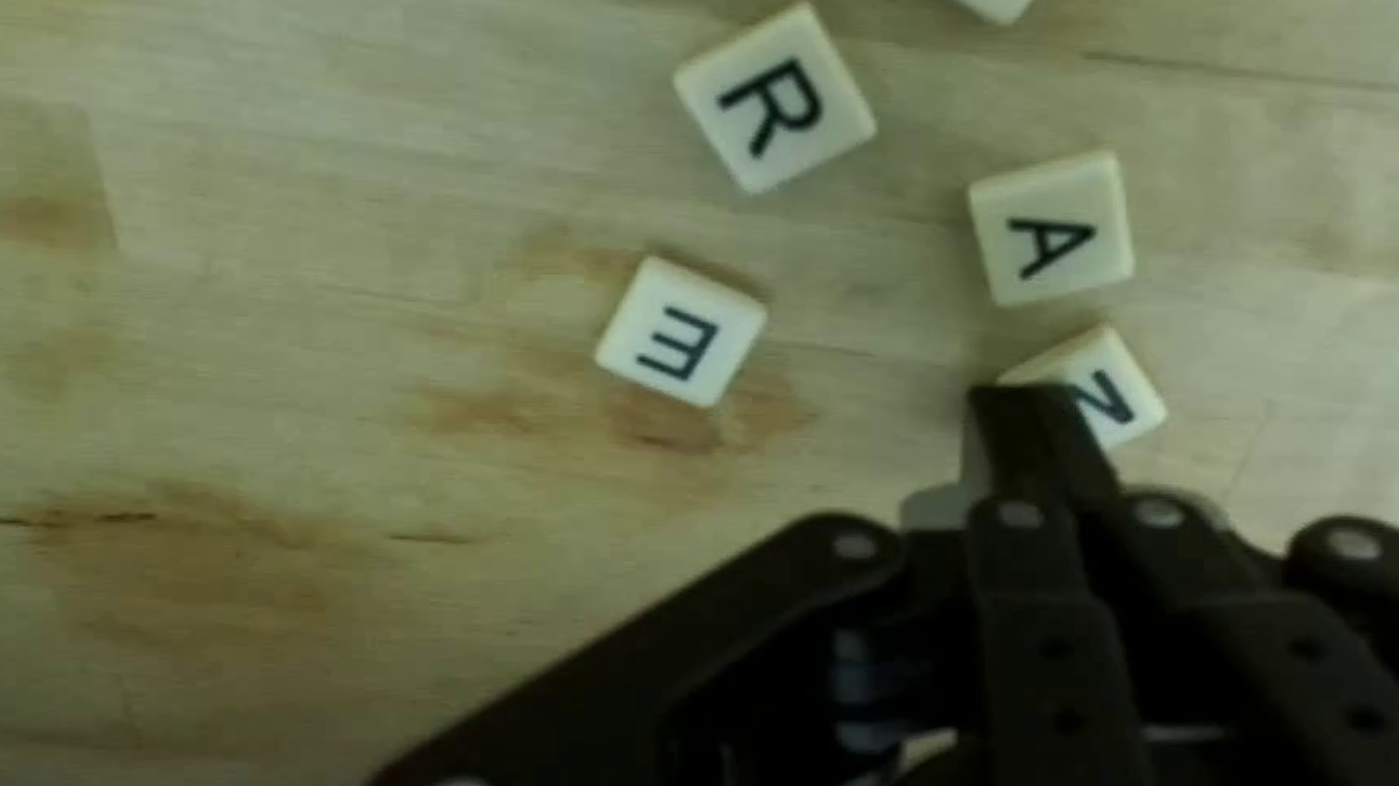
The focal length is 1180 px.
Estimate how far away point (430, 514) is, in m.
0.191
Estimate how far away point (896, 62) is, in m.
0.144
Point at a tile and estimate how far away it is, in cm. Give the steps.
Location: (1052, 228)
Opposite edges: (977, 248), (1126, 212)
Span in pixels = sqrt((1126 - 977)^2 + (248 - 212)^2) = 153 px
True span: about 1.9 cm
Distance = focal length * true span / span in pixels = 1180 * 1.9 / 153 = 14.7 cm
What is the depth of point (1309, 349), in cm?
17.0
